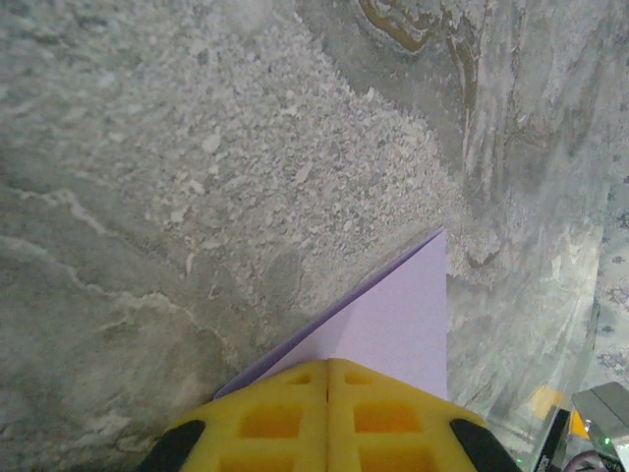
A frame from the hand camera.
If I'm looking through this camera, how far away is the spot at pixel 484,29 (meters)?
0.138 m
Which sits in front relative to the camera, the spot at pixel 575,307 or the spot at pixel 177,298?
the spot at pixel 177,298
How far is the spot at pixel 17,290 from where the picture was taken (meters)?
0.049 m
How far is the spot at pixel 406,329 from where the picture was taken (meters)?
0.128 m
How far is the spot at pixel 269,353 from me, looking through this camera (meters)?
0.084 m
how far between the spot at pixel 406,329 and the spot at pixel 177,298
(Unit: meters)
0.084 m
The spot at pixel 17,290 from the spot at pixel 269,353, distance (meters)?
0.048 m
